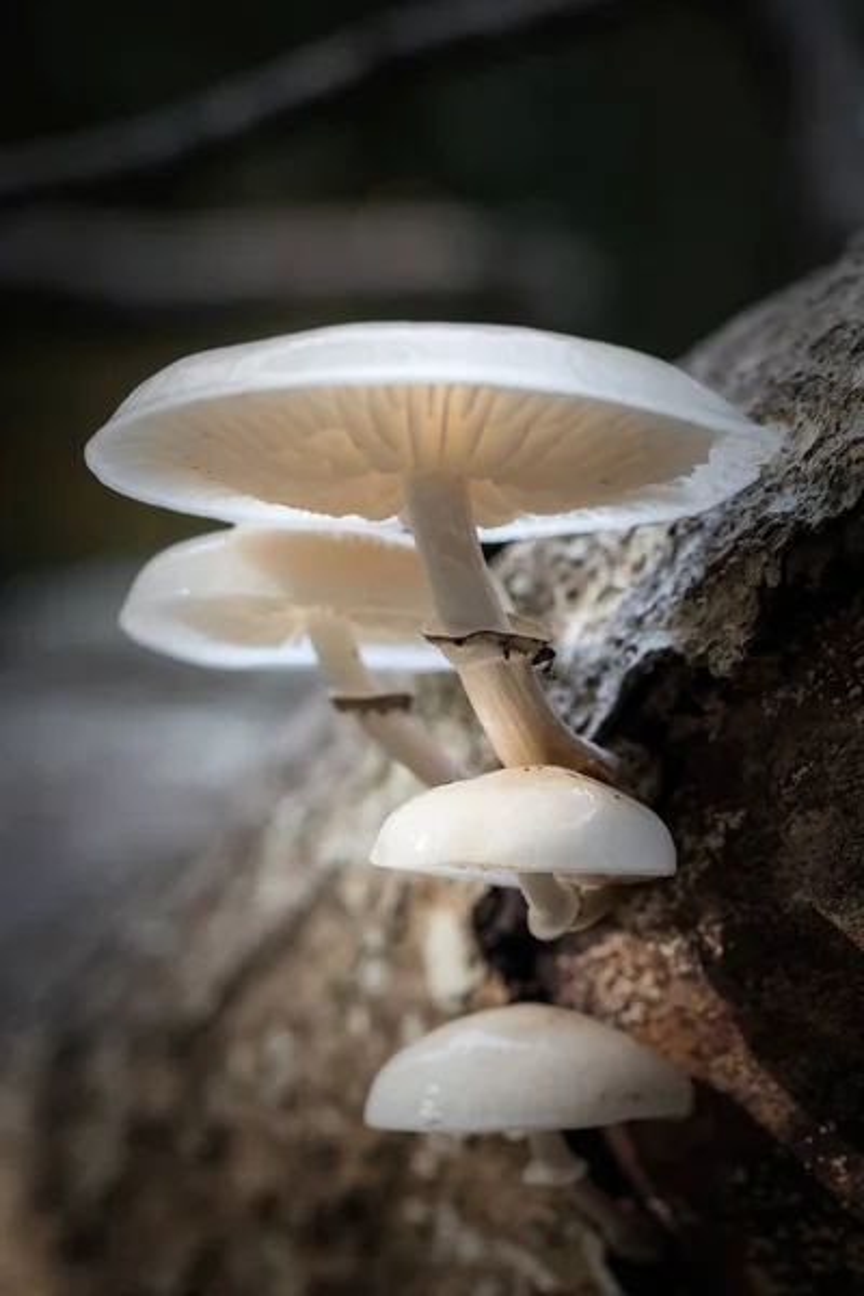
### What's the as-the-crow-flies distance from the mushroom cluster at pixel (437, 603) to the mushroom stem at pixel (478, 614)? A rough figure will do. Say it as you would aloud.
four millimetres

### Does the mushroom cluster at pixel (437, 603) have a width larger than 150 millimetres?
no

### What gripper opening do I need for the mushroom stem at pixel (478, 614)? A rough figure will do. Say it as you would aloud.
seven millimetres

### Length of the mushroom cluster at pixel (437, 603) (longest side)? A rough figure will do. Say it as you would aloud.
ninety-one millimetres

